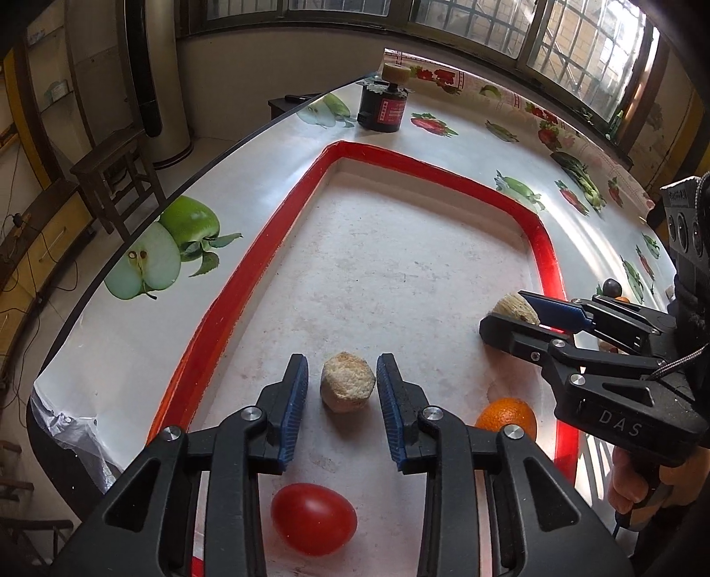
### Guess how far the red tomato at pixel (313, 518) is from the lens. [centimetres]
Approximately 7.2 centimetres.

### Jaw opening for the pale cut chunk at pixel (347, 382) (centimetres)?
Approximately 2.3 centimetres.

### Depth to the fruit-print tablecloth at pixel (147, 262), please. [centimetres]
Approximately 14.6 centimetres.

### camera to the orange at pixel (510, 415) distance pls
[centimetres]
Approximately 10.1 centimetres.

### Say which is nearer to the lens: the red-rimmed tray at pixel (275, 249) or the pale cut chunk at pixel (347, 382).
The pale cut chunk.

